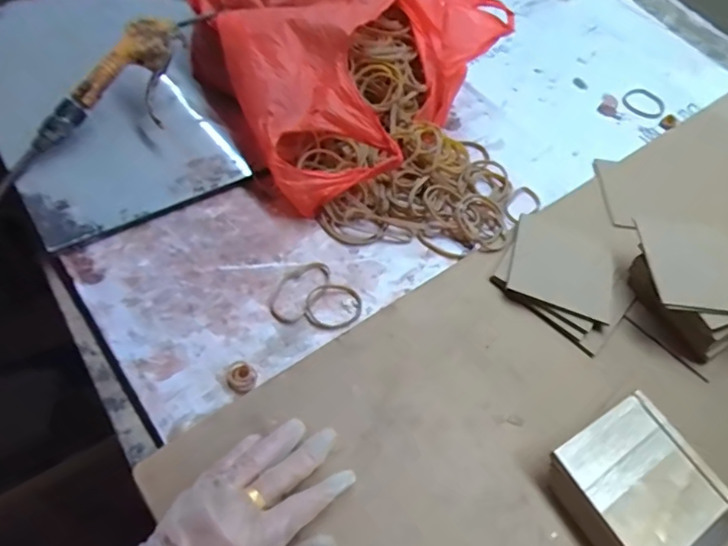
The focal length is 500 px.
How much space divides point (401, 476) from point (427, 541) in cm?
4.9

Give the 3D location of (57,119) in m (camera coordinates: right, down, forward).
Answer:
(-0.286, -0.143, 0.470)

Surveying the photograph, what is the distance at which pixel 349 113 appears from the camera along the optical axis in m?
0.51

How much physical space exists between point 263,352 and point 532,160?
0.42 m

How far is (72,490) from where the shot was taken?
0.72m

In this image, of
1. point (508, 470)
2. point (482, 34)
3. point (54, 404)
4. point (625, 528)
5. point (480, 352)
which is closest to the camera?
point (625, 528)

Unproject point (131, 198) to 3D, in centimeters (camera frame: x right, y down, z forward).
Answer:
(-24.9, -8.0, 53.9)

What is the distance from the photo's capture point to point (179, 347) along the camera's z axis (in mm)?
428

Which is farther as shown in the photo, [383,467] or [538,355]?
[538,355]

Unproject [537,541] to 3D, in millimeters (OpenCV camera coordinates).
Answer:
(134, 207, 390)

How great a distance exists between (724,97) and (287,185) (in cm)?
71.8

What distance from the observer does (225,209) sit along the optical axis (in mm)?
520

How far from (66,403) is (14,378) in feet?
0.27

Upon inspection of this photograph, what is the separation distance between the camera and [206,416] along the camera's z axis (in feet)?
1.31

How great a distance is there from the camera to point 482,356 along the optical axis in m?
0.47

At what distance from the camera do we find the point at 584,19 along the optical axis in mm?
850

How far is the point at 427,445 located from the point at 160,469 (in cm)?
20.8

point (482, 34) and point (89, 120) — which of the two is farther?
point (482, 34)

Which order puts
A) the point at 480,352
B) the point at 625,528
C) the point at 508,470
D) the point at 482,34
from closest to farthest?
the point at 625,528
the point at 508,470
the point at 480,352
the point at 482,34

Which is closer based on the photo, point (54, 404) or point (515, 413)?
point (515, 413)

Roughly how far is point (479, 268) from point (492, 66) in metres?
0.38

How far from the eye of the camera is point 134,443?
1.288ft

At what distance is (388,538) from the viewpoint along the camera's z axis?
0.37 m
